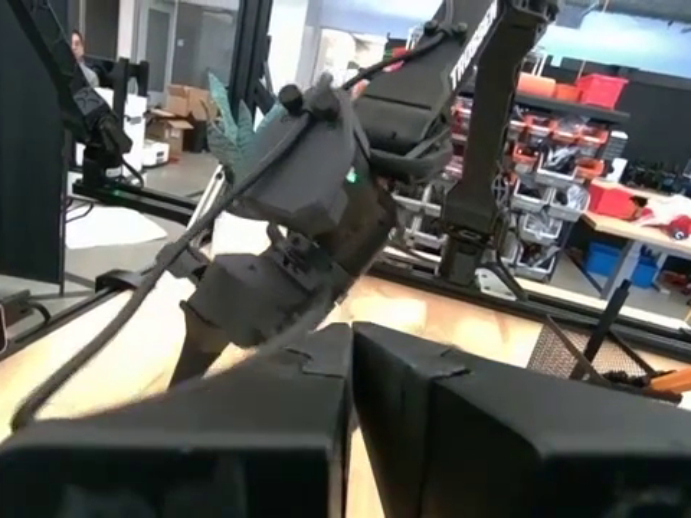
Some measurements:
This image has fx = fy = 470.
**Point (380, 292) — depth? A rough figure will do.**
approx. 639 mm

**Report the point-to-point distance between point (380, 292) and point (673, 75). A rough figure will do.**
approx. 4357 mm

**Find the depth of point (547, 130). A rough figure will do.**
approx. 2010 mm

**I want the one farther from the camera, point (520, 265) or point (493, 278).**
point (520, 265)

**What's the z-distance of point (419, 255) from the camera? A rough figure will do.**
approx. 756 mm

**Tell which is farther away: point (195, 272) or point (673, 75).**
point (673, 75)

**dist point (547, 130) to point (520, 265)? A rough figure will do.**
approx. 588 mm

